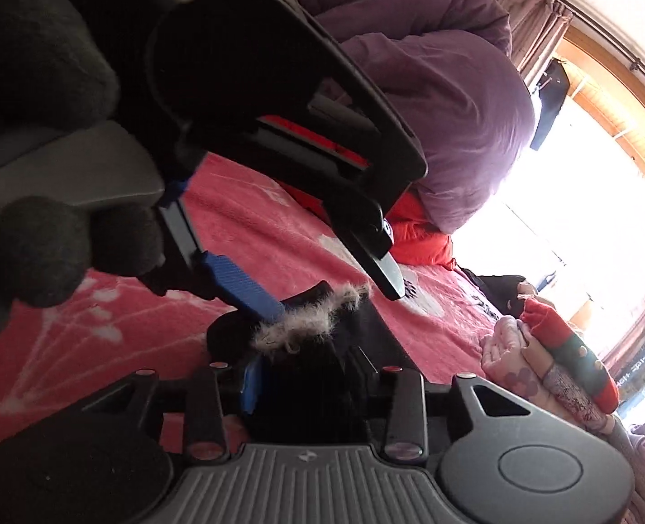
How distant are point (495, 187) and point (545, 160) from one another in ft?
9.237

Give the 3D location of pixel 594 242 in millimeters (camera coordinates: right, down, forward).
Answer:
(2614, -216, 2447)

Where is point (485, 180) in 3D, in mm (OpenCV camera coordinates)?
(286, -142, 529)

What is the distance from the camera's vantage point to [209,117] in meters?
0.091

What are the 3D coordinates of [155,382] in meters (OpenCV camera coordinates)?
(-0.044, 0.032, 0.078)

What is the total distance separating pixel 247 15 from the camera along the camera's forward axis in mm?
67

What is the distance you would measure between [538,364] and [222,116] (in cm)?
43.9

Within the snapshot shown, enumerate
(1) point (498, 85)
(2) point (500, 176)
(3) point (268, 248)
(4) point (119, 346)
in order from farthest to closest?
(2) point (500, 176), (1) point (498, 85), (3) point (268, 248), (4) point (119, 346)

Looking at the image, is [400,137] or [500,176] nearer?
[400,137]

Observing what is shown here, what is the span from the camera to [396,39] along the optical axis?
1.533 feet

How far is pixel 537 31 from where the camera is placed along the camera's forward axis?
1398mm

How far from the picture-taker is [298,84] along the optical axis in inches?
3.24

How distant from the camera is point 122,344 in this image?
13.7 cm

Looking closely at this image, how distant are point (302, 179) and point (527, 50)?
223.8cm

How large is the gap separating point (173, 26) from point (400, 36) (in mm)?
603

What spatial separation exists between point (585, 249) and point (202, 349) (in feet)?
11.470

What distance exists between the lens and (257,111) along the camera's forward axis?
0.292ft

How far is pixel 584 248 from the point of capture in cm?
251.3

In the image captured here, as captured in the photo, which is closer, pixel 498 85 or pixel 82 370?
pixel 82 370

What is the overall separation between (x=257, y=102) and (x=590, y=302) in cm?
356.5

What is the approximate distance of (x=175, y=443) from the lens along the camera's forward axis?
0.369 ft

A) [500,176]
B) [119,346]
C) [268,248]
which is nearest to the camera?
[119,346]

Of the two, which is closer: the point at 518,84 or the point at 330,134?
the point at 330,134
